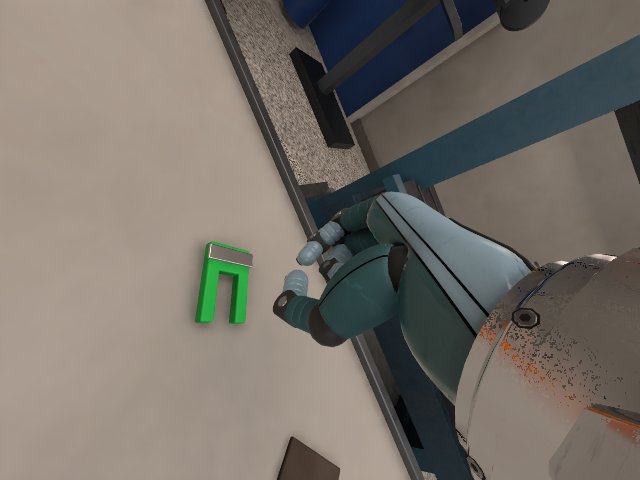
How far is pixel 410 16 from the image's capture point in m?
1.960

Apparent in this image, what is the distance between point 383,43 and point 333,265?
8.941 ft

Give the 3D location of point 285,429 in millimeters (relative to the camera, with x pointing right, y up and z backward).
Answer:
(-35, -191, -244)

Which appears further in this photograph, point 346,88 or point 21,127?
point 346,88

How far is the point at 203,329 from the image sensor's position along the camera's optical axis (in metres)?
0.212

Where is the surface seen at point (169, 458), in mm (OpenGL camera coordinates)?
(-106, -153, -169)

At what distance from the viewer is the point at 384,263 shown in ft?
0.259

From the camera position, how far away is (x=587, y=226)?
2327mm

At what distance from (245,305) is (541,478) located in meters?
0.231

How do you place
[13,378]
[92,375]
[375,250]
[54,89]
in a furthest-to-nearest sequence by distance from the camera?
[54,89], [92,375], [13,378], [375,250]

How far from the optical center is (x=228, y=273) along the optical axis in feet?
0.776

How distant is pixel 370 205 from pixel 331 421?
29.2 cm

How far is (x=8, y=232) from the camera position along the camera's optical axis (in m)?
0.144

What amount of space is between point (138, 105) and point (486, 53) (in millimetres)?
3280

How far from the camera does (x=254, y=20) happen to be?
2.102 m

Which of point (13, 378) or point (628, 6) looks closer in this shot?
point (13, 378)

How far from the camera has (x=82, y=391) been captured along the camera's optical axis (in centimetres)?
14.8

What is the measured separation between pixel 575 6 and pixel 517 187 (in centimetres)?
149.2

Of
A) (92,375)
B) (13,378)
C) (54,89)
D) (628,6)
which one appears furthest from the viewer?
(628,6)

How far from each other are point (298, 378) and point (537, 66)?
330.7cm

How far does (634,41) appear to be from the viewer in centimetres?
72.1

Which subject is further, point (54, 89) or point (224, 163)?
point (224, 163)

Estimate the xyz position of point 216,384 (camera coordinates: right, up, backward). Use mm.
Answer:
(-89, -124, -207)
